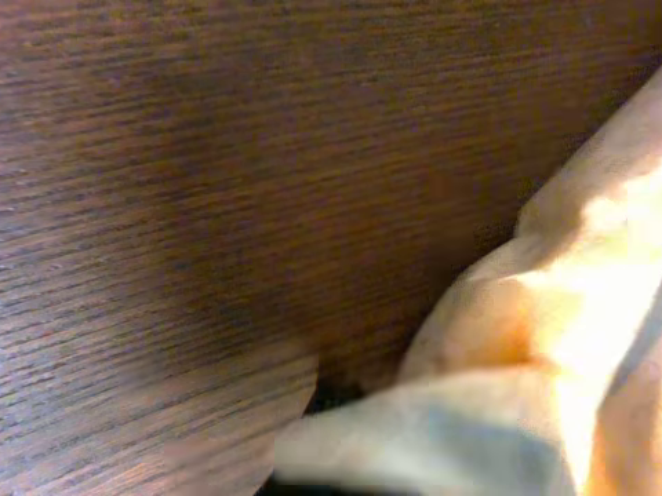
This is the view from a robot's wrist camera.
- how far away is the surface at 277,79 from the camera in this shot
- Approximately 65 mm.
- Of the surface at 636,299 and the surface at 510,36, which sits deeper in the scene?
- The surface at 636,299.
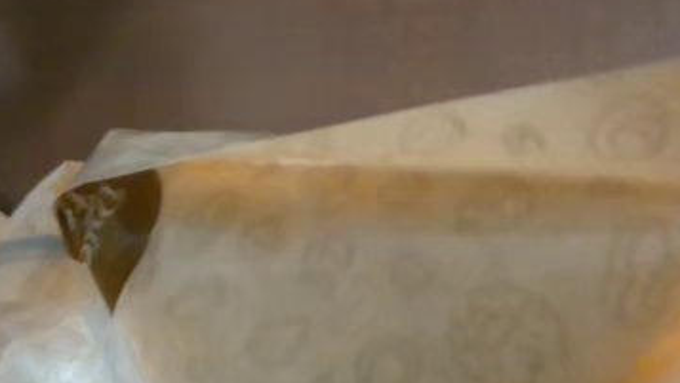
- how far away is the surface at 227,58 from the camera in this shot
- Approximately 295 mm.
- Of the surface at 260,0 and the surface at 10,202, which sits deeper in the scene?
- The surface at 10,202.
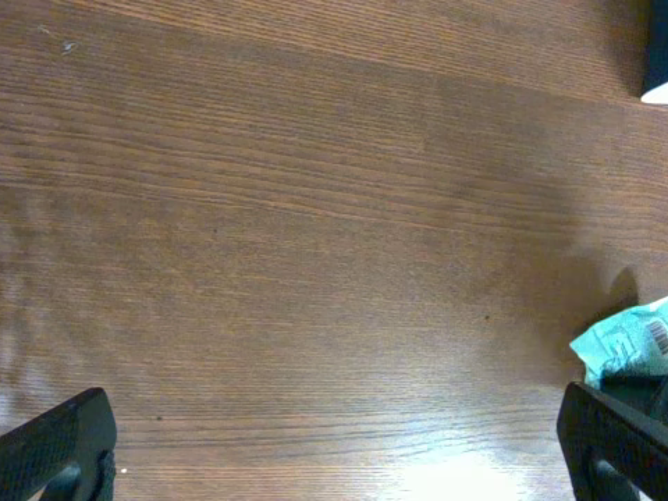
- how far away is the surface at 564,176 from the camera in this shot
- Approximately 331 mm.
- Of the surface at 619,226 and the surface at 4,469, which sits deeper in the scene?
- The surface at 619,226.
